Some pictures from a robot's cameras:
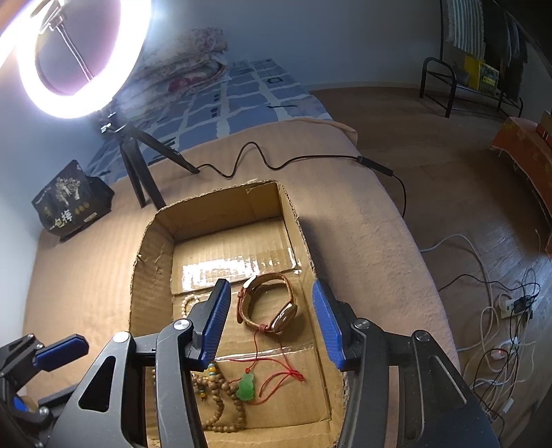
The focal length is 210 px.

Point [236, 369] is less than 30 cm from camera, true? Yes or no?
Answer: Yes
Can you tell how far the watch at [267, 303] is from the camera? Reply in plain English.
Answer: I'd estimate 20.9 cm.
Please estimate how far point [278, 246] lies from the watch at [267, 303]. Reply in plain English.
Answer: About 6.7 cm apart.
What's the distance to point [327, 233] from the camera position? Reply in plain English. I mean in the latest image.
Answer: 25.3 cm or so.
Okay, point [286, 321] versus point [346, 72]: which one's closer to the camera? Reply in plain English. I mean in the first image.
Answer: It's point [286, 321].
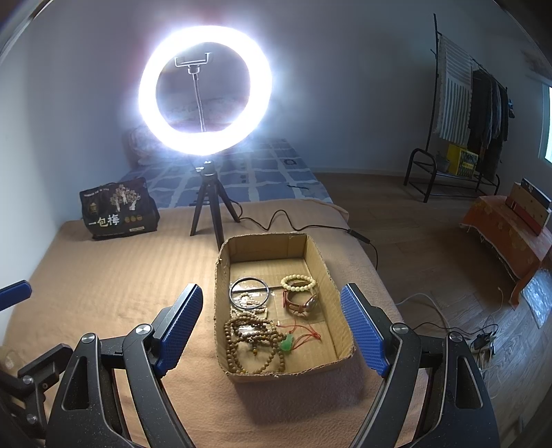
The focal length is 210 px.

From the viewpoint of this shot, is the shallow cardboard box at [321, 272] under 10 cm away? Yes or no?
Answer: No
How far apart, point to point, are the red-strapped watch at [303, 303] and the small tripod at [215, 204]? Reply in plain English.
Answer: approx 26.6 cm
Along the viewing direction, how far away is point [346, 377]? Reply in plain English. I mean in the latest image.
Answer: Estimated at 24.0 cm.
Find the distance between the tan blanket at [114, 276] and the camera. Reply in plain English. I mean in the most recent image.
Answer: The camera is 38.3 cm from the tan blanket at [114, 276].
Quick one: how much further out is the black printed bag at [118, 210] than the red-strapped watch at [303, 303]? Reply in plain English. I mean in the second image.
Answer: Something like 12.1 cm.
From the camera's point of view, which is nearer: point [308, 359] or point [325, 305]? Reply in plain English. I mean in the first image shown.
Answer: Point [325, 305], I think.
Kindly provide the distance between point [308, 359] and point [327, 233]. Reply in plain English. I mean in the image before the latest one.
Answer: It comes to 14.7 cm.
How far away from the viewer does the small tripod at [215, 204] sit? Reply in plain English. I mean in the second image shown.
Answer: The camera is 43.9 cm from the small tripod at [215, 204].
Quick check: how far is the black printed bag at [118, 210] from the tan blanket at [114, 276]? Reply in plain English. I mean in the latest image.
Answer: I get 19.1 cm.
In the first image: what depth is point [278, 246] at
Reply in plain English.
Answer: It's roughly 24.3 cm from the lens.
